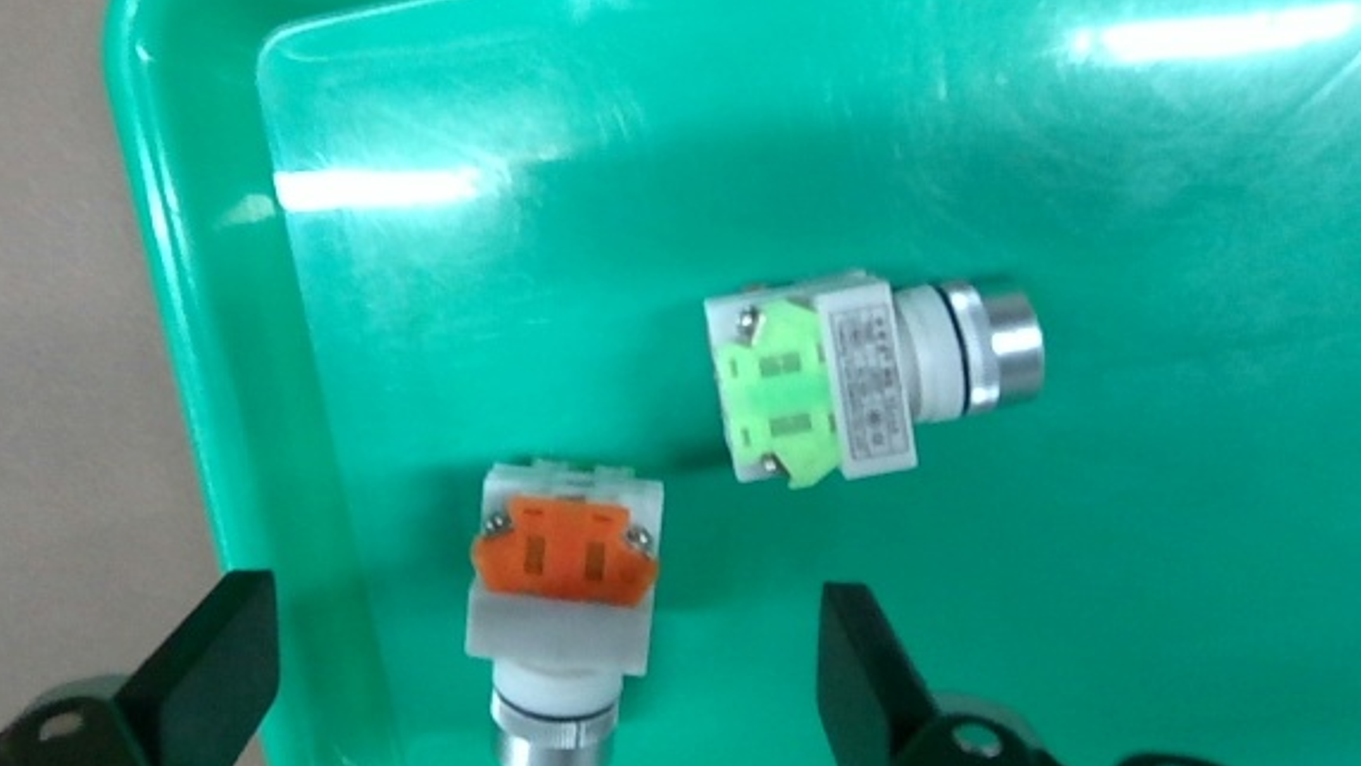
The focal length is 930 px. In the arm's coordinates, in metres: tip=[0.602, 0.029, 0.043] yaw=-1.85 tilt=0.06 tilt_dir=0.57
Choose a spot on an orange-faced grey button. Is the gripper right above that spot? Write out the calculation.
Orange-faced grey button: pixel (557, 598)
Where the gripper would land: (558, 597)
Offset right in the image ≈ 0.000 m
Offset up in the image ≈ 0.000 m
Image right, in the arm's axes = (cos(yaw), sin(yaw)) = (cos(-1.85), sin(-1.85)) = (-0.276, -0.961)
Image up, in the arm's axes = (-sin(yaw), cos(yaw)) = (0.961, -0.276)
Move = offset right × image right + offset up × image up = 0.000 × (-0.276, -0.961) + 0.000 × (0.961, -0.276) = (0.000, 0.000) m
Goal = tip + move = (0.602, 0.029) + (0.000, 0.000) = (0.602, 0.029) m
Length of the move = √(0.000² + 0.000²) = 0.000 m
Lined up (within 0.02 m)? 0.000 < 0.02, so yes
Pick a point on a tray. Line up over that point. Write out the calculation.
Tray: pixel (862, 598)
Where the gripper would land: (558, 597)
Offset right in the image ≈ 0.051 m
Offset up in the image ≈ 0.015 m
Image right, in the arm's axes = (cos(yaw), sin(yaw)) = (cos(-1.85), sin(-1.85)) = (-0.276, -0.961)
Image up, in the arm's axes = (-sin(yaw), cos(yaw)) = (0.961, -0.276)
Move = offset right × image right + offset up × image up = 0.051 × (-0.276, -0.961) + 0.015 × (0.961, -0.276) = (0.000, -0.053) m
Goal = tip + move = (0.602, 0.029) + (0.000, -0.053) = (0.602, -0.024) m
Length of the move = √(0.000² + (-0.053)²) = 0.053 m
Lined up to begin with (within 0.02 m)? 0.053 ≥ 0.02, so no
